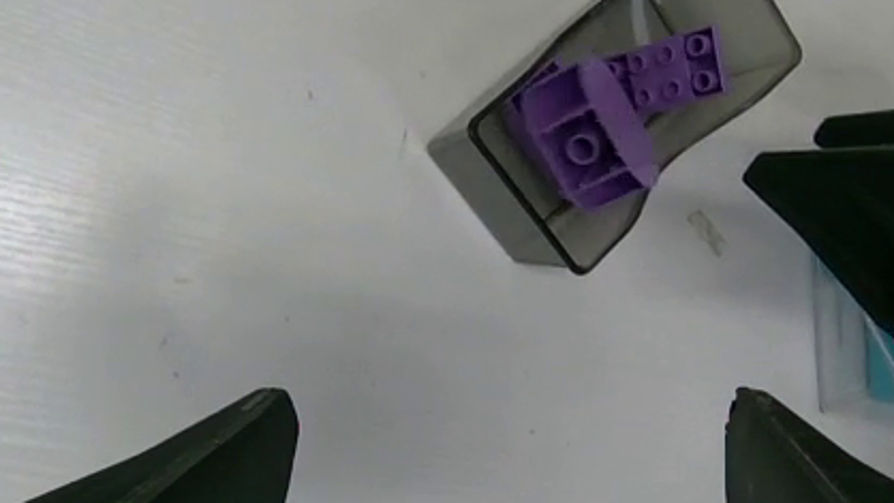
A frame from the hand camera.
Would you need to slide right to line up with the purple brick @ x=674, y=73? yes
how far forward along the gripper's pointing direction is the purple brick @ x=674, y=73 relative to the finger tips roughly 268 mm
